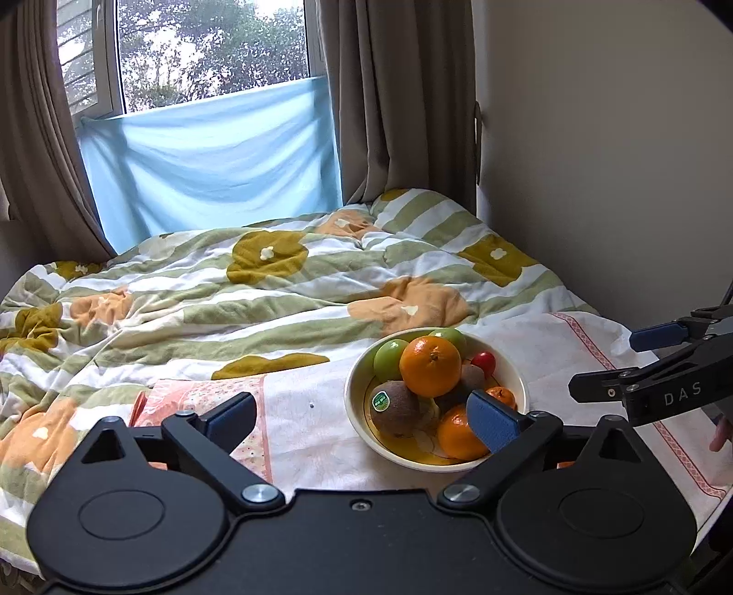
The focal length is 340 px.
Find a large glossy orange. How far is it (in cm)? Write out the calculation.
Position in the image: (431, 360)
Edge pixels: (399, 366), (461, 366)
Span in pixels = 461 - 399 = 62 px
True span ≈ 6.1 cm
Distance from the camera = focal length × true span / span in pixels = 340 × 6.1 / 62 = 33.5 cm
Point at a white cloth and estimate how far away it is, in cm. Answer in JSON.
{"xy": [316, 451], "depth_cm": 33.6}
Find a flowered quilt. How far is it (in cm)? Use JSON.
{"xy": [286, 294], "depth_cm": 87.1}
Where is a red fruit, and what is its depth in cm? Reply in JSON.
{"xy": [484, 360], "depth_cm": 37.5}
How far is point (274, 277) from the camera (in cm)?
92.3
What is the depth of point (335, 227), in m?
1.17
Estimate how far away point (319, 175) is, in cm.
145.9
